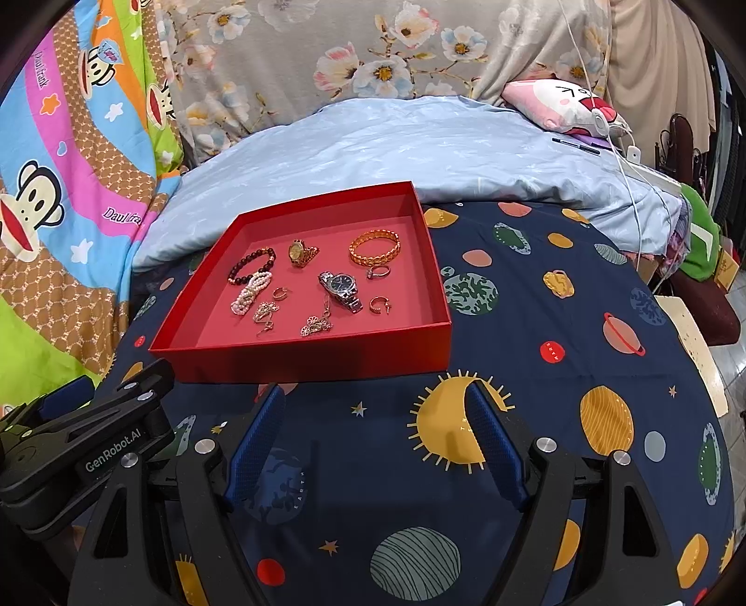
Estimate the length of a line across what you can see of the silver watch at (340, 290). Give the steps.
Real size ≈ 2.5 cm
Endpoints: (333, 298), (354, 278)
Apparent size = √((354 − 333)² + (298 − 278)²) = 29 px
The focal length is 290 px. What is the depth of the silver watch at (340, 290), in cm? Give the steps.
Distance = focal length × real size ÷ apparent size = 290 × 2.5 ÷ 29 = 25.0 cm
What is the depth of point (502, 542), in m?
0.11
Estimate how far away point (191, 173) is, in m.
0.71
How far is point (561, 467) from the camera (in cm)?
5.6
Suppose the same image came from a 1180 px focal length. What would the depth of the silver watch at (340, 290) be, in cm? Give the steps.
Distance = focal length × real size ÷ apparent size = 1180 × 2.5 ÷ 29 = 101.7 cm
